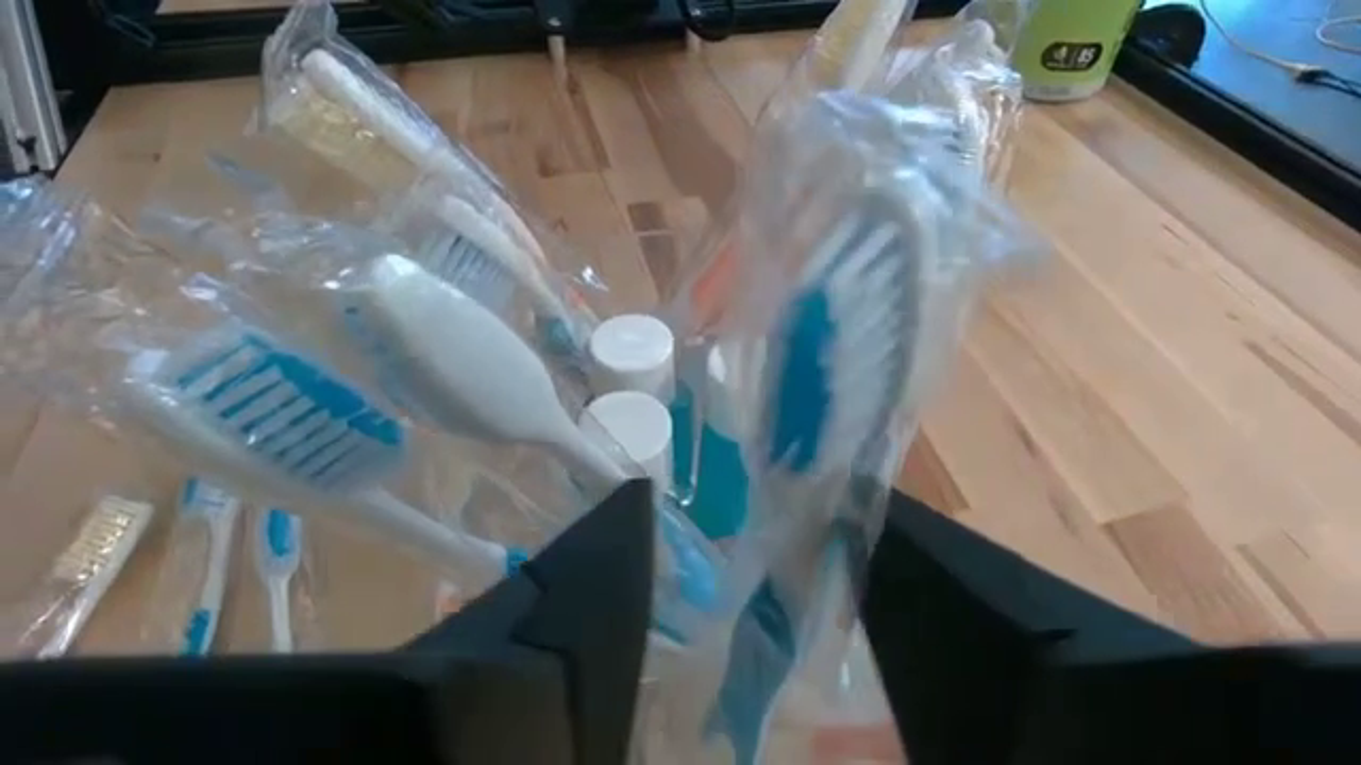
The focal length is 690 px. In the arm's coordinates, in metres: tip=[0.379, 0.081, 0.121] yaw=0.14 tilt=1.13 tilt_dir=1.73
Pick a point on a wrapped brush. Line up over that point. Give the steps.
Wrapped brush: at (819, 404)
Going straight down, the gripper lands at: (760, 498)
Error right in the image ≈ 0.007 m
Error up in the image ≈ -0.004 m
Image right, in the arm's axes = (cos(yaw), sin(yaw)) = (cos(0.14), sin(0.14)) = (0.990, 0.140)
Image up, in the arm's axes = (-sin(yaw), cos(yaw)) = (-0.140, 0.990)
Move = error right × image right + error up × image up = 0.007 × (0.990, 0.140) + (-0.004) × (-0.140, 0.990) = (0.007, -0.003) m
New position = tip + move = (0.379, 0.081) + (0.007, -0.003) = (0.386, 0.078) m
Length of the move = √(0.007² + (-0.003)²) = 0.008 m
Lined up before the move (within 0.02 m)? 0.008 < 0.02, so yes
